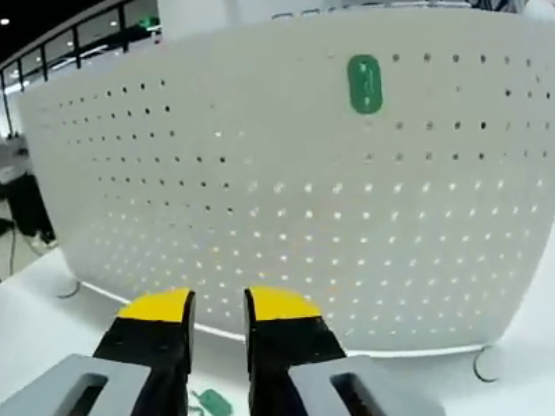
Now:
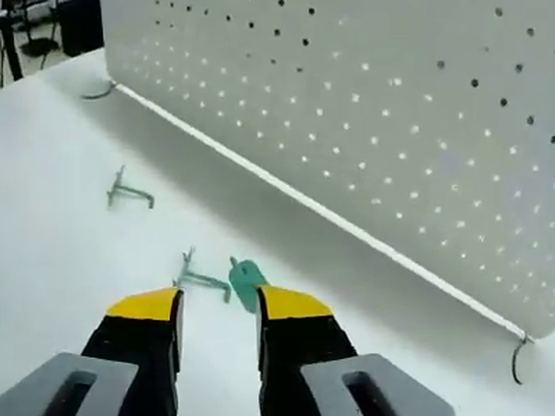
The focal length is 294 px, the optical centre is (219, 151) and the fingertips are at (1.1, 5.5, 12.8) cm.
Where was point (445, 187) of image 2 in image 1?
[352, 285]
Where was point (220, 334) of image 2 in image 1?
out of view
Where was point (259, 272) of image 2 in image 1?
[220, 394]
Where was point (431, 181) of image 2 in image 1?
[339, 286]
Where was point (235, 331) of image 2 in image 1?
out of view
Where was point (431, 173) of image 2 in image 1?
[336, 281]
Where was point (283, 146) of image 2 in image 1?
[227, 298]
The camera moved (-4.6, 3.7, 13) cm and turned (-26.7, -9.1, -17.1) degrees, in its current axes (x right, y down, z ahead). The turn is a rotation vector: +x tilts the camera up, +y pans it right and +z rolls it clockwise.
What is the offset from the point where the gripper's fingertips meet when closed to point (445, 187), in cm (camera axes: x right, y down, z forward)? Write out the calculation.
Match in image 1: (352, 285)
Lens distortion: too large to triangulate
Depth ≈ 17.5 cm
Right of the camera ≈ 17.3 cm
Down from the camera ≈ 2.7 cm
Offset = (right, down, depth) − fingertips = (17.3, 2.7, 17.5) − (1.1, 5.5, 12.8) = (16.2, -2.8, 4.7) cm
Between the fingers? no
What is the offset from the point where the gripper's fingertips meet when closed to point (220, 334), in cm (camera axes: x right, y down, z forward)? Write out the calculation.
Match in image 1: out of view, so can't triangulate
Depth ≈ 18.3 cm
Right of the camera ≈ 0.1 cm
Down from the camera ≈ 13.2 cm
Offset = (right, down, depth) − fingertips = (0.1, 13.2, 18.3) − (1.1, 5.5, 12.8) = (-1.0, 7.7, 5.5) cm
Between the fingers? no
